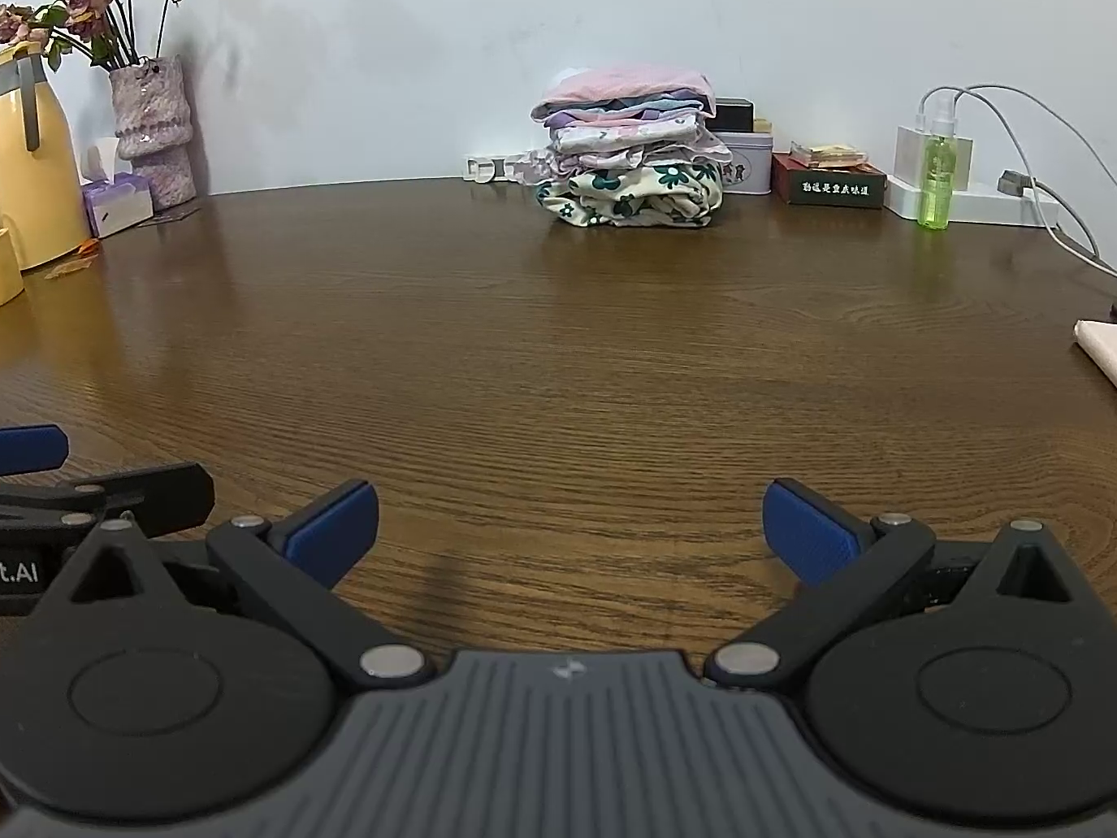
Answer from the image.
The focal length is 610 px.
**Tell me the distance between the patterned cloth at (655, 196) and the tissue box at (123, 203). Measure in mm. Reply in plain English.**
Straight-line distance, the patterned cloth at (655, 196) to the tissue box at (123, 203): 748 millimetres.

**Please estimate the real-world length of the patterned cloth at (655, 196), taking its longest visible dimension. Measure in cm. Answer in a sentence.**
Based on the photo, the length of the patterned cloth at (655, 196) is estimated at 15.6 centimetres.

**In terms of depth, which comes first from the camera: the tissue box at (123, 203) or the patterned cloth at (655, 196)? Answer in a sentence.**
Between the tissue box at (123, 203) and the patterned cloth at (655, 196), the one more in the foreground is the patterned cloth.

